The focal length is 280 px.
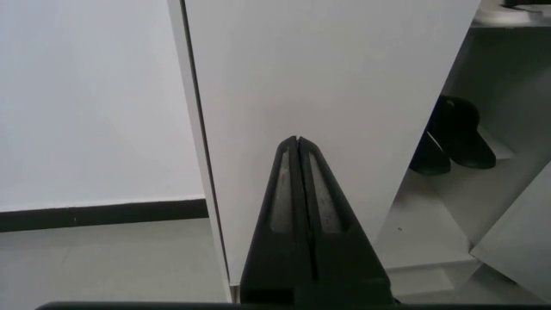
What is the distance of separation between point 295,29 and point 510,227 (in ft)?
1.769

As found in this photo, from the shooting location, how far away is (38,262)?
0.691m

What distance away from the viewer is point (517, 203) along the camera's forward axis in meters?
0.482

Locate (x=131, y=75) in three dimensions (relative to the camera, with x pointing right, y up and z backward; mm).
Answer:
(-277, 162, -541)

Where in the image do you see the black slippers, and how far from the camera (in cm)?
[455,137], 49.6 cm

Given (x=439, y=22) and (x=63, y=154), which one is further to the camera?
(x=63, y=154)

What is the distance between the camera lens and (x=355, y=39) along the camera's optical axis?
0.262 m

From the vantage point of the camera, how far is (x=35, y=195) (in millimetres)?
700

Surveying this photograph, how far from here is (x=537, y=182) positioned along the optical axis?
1.477 feet

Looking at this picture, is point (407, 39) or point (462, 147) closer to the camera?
point (407, 39)

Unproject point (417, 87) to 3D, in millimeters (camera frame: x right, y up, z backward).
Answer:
(155, 77, -302)

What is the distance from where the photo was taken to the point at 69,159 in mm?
644

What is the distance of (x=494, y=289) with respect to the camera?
0.690 meters

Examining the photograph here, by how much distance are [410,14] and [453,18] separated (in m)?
0.048

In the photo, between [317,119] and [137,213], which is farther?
[137,213]

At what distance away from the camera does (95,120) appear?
590mm

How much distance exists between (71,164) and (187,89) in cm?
56.1

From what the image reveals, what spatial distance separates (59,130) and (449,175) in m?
0.876
